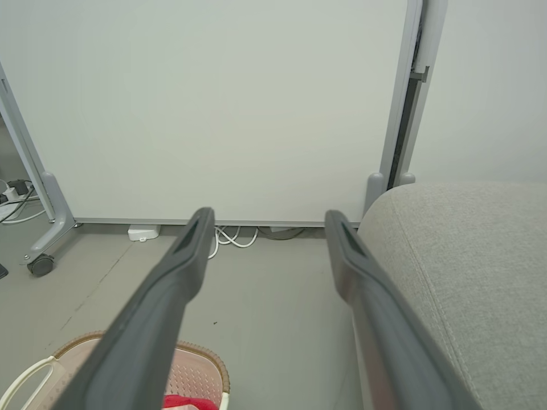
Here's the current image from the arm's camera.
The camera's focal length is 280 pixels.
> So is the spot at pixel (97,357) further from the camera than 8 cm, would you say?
No.
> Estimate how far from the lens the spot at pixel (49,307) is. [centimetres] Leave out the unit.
68.1
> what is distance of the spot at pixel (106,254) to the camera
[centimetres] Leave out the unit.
85.0
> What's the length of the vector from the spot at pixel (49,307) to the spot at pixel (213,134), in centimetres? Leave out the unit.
60.3
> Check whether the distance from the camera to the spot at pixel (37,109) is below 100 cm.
Yes.
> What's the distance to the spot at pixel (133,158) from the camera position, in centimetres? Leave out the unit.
76.0
